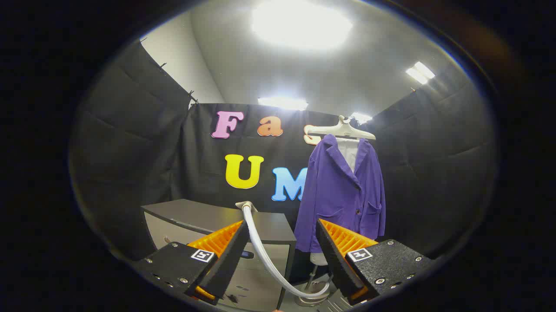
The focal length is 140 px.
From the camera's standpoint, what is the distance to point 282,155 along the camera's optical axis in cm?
116.3

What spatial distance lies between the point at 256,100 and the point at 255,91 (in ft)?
1.127

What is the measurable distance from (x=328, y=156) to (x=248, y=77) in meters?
2.470

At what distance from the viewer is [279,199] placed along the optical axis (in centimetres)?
105.5

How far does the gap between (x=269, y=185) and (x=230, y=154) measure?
0.417 meters

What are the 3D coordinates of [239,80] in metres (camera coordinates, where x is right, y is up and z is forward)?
(-0.805, 1.752, 2.185)

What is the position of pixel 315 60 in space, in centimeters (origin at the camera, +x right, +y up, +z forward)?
(53.9, 187.7, 169.0)

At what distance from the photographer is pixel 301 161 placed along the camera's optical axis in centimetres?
117.5

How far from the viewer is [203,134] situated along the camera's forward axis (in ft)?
3.439

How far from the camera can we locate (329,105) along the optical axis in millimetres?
2990

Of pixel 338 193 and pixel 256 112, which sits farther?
pixel 256 112

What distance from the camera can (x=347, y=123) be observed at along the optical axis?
0.660 m

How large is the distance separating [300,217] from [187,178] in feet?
2.942

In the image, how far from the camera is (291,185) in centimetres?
110.4

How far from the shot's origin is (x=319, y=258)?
1.434 ft

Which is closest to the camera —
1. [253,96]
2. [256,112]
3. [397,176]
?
[397,176]

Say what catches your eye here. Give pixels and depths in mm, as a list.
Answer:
- cabinet (226, 221): 400 mm
- soft purple jacket (343, 190): 542 mm

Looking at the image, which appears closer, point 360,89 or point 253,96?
point 360,89
